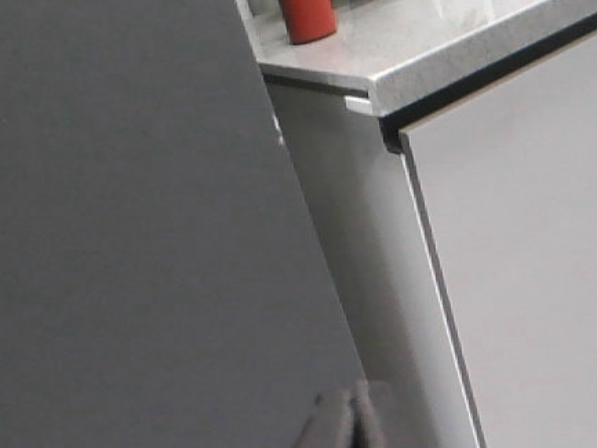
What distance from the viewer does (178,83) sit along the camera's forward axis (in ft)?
1.77

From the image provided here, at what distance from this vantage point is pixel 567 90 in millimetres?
845

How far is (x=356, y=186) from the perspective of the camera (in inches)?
33.43

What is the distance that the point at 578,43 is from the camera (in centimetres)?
83.5

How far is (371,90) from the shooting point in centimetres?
72.5

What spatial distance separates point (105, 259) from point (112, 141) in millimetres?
93

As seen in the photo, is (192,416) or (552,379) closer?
(192,416)

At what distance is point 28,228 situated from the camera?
507 mm

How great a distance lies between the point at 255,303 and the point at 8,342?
0.664 ft

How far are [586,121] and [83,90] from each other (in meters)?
0.65

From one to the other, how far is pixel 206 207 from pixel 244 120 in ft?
0.26

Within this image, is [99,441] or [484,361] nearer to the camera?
[99,441]

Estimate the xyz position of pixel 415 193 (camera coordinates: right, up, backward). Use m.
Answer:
(0.135, 0.035, -0.771)

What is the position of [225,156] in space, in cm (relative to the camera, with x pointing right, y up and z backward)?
(-6.1, 5.7, -57.8)

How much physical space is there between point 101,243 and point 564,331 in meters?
0.68

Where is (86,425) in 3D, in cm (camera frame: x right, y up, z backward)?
(-17.0, -16.3, -55.9)

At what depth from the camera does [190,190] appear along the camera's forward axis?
56.8 centimetres

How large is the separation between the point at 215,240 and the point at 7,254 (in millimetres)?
161

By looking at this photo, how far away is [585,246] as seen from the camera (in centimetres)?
92.8

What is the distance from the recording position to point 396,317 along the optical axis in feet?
3.00

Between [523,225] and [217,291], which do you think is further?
[523,225]
